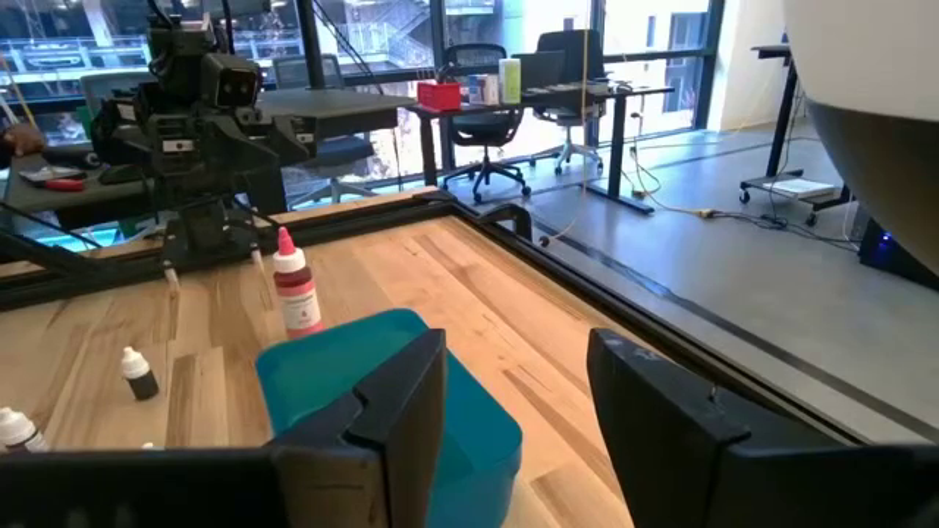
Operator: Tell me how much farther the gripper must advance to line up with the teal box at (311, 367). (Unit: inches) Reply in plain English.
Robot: The approach depth from the fingertips to the teal box is about 8.1 inches.
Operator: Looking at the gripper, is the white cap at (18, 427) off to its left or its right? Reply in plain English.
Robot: Horizontally, the white cap at (18, 427) is offset from the gripper to the left.
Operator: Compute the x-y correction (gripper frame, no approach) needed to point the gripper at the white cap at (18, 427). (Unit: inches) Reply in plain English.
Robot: To line the gripper up with the white cap at (18, 427) in its own frame, it should move 13.3 inches left and 6.7 inches down.
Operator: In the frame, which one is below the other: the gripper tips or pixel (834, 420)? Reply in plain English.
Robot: In the frame, pixel (834, 420) is below the gripper tips.
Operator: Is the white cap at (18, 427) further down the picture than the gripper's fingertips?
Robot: Yes.
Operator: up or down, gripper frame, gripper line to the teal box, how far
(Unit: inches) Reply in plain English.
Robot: The gripper's vertical error to the teal box, expressed in its own frame, is 5.4 inches down.
